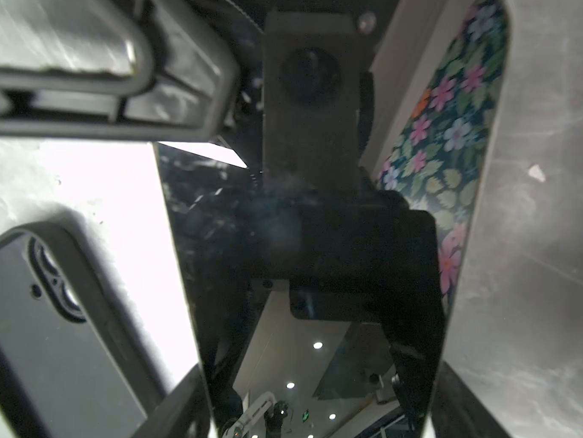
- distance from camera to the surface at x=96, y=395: 140 mm
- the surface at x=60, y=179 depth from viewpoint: 125 mm
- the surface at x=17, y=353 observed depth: 145 mm
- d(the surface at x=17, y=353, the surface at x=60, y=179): 82 mm
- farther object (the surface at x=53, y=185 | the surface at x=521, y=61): The surface at x=53, y=185
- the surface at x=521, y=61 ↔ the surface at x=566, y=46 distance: 13 mm
